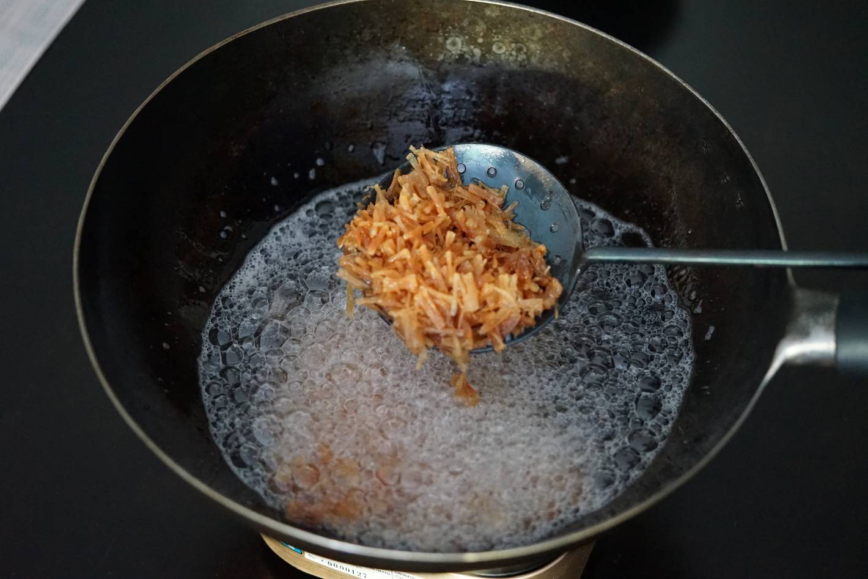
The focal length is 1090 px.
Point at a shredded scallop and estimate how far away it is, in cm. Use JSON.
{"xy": [445, 263], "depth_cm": 47.8}
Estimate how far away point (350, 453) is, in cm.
49.4
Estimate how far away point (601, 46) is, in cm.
53.0
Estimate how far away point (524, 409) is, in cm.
51.2
